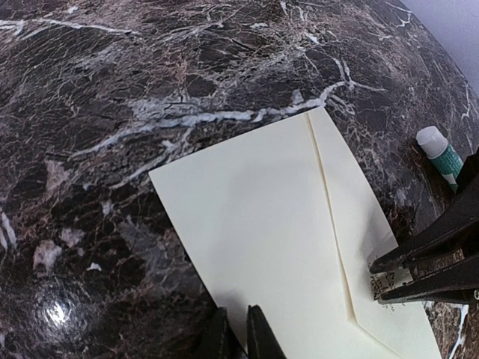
If a detector's box slid from the envelope onto the white cap at pixel (429, 138) by mistake, did it slide right or left?
Answer: Right
If the envelope is nudged a bit to the right in the camera view, does the horizontal gap between it and the white cap at pixel (429, 138) shrink?
Answer: Yes
